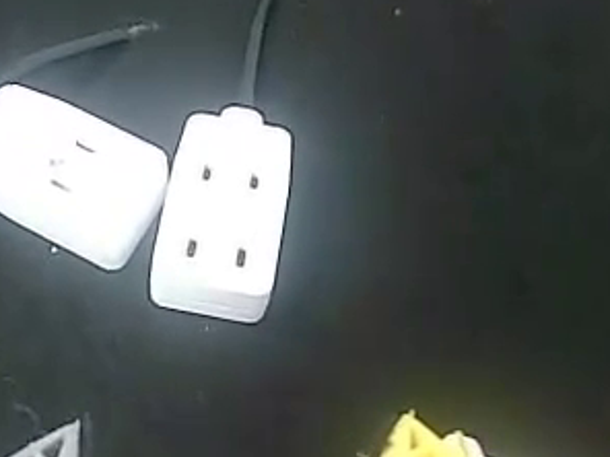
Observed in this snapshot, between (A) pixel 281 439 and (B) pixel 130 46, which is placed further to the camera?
(B) pixel 130 46

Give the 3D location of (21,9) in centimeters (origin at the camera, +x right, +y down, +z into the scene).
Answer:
(-8.2, -6.4, 27.2)

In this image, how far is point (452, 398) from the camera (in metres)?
0.237

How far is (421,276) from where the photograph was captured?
250 millimetres

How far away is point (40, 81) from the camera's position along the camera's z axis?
0.262m

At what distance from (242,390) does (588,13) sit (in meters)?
0.152

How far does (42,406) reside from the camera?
0.223 m

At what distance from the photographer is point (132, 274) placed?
0.241 meters

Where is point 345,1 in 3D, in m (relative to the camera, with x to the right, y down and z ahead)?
(0.011, -0.066, 0.284)

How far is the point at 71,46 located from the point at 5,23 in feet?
0.069

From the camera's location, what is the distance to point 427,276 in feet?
0.822

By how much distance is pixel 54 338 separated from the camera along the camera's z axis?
231 millimetres

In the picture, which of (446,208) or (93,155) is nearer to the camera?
(93,155)

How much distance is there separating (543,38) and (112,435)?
167 mm

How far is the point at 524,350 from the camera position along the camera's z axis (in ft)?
0.802

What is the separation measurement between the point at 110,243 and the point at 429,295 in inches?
3.28

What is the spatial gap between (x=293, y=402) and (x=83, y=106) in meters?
0.101

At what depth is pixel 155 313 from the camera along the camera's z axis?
23.7 centimetres

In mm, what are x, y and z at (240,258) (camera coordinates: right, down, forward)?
(-15, 7, 224)

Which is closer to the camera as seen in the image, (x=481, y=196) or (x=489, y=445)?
(x=489, y=445)

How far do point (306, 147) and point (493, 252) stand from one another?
0.057 meters
